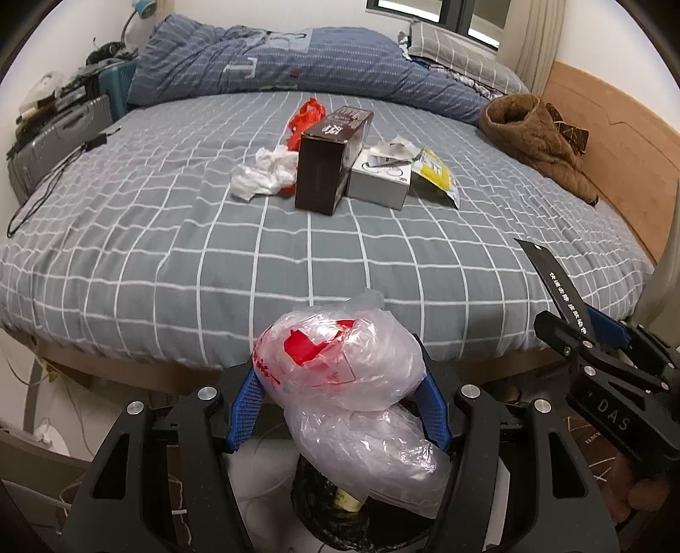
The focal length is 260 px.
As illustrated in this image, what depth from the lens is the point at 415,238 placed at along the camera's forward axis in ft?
0.85

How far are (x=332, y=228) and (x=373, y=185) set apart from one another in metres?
0.08

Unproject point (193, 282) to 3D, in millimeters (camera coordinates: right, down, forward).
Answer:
(-123, 2, 199)

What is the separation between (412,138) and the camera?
1.748 ft

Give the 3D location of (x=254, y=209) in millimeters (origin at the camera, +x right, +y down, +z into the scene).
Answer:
(-87, -74, 260)

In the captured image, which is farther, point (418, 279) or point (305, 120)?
point (305, 120)

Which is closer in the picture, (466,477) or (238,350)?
(466,477)

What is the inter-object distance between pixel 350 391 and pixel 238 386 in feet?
0.13

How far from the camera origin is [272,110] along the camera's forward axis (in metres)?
0.58

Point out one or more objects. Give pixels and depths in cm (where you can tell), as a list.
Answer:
- grey checked bed (170, 238): 22.1 cm
- wooden headboard (629, 141)
- blue quilt (276, 60): 66.6 cm
- brown coat (536, 136): 54.0 cm
- brown carton (332, 162): 23.0 cm
- white box (381, 181): 28.4 cm

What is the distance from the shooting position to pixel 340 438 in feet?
0.23

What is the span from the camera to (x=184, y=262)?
0.676 ft

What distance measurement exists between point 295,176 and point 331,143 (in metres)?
0.08

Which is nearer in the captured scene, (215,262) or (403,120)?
(215,262)

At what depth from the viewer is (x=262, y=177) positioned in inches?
10.76

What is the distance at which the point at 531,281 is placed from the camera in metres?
0.26

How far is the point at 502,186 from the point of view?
426 millimetres

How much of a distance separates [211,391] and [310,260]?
0.542 feet
